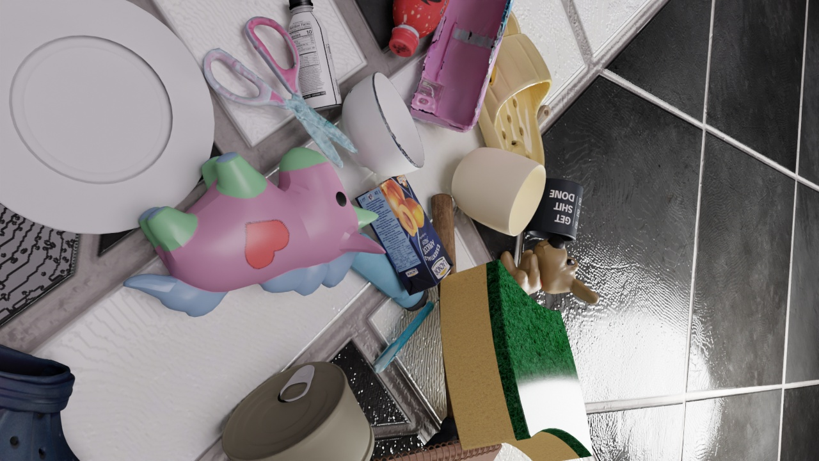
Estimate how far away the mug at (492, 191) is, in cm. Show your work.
Edge pixels: (454, 171), (538, 206)
True size across the view ~ 11.8 cm
Size in the image = sqrt((538 - 454)**2 + (206 - 171)**2) = 91 px
Focal length ~ 590 px
Depth = focal length * true size / size in the image = 590 * 11.8 / 91 = 76.5 cm
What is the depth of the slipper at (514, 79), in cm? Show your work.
Edge pixels: (513, 13), (502, 148)
True size across the view ~ 18.2 cm
Size in the image = sqrt((513 - 502)**2 + (148 - 13)**2) = 135 px
Depth = focal length * true size / size in the image = 590 * 18.2 / 135 = 79.5 cm
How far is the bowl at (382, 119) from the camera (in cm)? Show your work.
Edge pixels: (366, 76), (405, 174)
True size across the view ~ 11.5 cm
Size in the image = sqrt((405 - 366)**2 + (174 - 76)**2) = 105 px
Depth = focal length * true size / size in the image = 590 * 11.5 / 105 = 64.6 cm
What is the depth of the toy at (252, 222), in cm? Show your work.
Edge pixels: (125, 286), (370, 238)
True size across the view ~ 23.4 cm
Size in the image = sqrt((370 - 125)**2 + (286 - 238)**2) = 250 px
Depth = focal length * true size / size in the image = 590 * 23.4 / 250 = 55.2 cm
